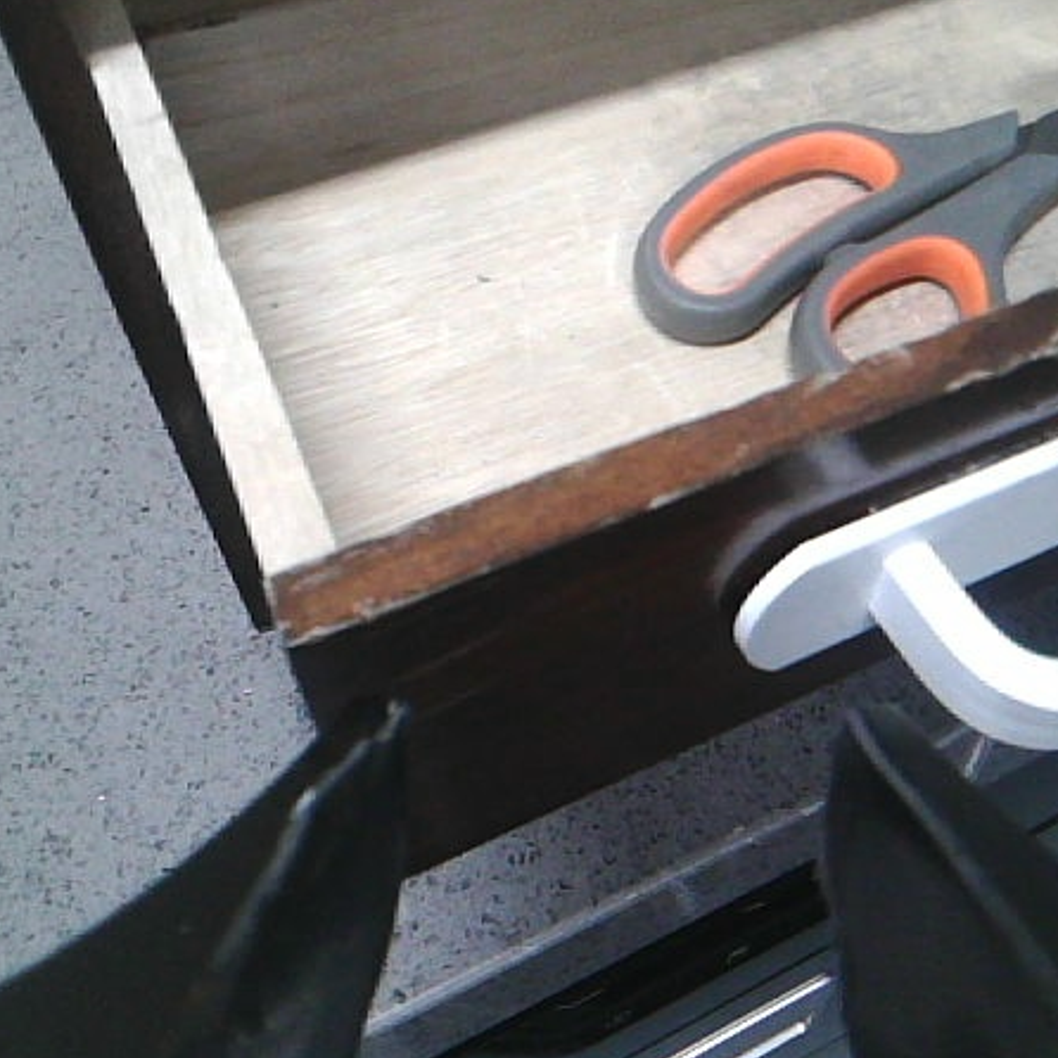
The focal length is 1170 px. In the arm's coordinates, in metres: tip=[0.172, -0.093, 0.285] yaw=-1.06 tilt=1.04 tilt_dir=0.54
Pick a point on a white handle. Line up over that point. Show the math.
White handle: at (1047, 572)
Going straight down, the gripper lands at: (621, 986)
Gap right in the image ~ 0.068 m
Gap up in the image ~ 0.057 m
Image right, in the arm's axes = (cos(yaw), sin(yaw)) = (cos(-1.06), sin(-1.06)) = (0.489, -0.872)
Image up, in the arm's axes = (-sin(yaw), cos(yaw)) = (0.872, 0.489)
Move = gap right * image right + gap up * image up = 0.068 * (0.489, -0.872) + 0.057 * (0.872, 0.489) = (0.083, -0.031) m
New position = tip + move = (0.172, -0.093) + (0.083, -0.031) = (0.255, -0.124) m
Distance to move = sqrt(0.083**2 + (-0.031)**2) = 0.089 m
Already lined up (within 0.02 m)? 0.089 >= 0.02, so no
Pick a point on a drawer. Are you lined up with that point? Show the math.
Drawer: at (575, 572)
Going straight down, the gripper lands at: (621, 986)
Gap right in the image ~ -0.005 m
Gap up in the image ~ 0.026 m
Image right, in the arm's axes = (cos(yaw), sin(yaw)) = (cos(-1.06), sin(-1.06)) = (0.489, -0.872)
Image up, in the arm's axes = (-sin(yaw), cos(yaw)) = (0.872, 0.489)
Move = gap right * image right + gap up * image up = -0.005 * (0.489, -0.872) + 0.026 * (0.872, 0.489) = (0.020, 0.017) m
New position = tip + move = (0.172, -0.093) + (0.020, 0.017) = (0.192, -0.076) m
Distance to move = sqrt(0.020**2 + 0.017**2) = 0.026 m
Lined up (within 0.02 m)? 0.026 >= 0.02, so no
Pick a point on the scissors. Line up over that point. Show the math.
Scissors: at (928, 200)
Going straight down, the gripper lands at: (621, 986)
Gap right in the image ~ 0.068 m
Gap up in the image ~ 0.167 m
Image right, in the arm's axes = (cos(yaw), sin(yaw)) = (cos(-1.06), sin(-1.06)) = (0.489, -0.872)
Image up, in the arm's axes = (-sin(yaw), cos(yaw)) = (0.872, 0.489)
Move = gap right * image right + gap up * image up = 0.068 * (0.489, -0.872) + 0.167 * (0.872, 0.489) = (0.179, 0.022) m
New position = tip + move = (0.172, -0.093) + (0.179, 0.022) = (0.351, -0.071) m
Distance to move = sqrt(0.179**2 + 0.022**2) = 0.180 m
Already lined up (within 0.02 m)? 0.180 >= 0.02, so no
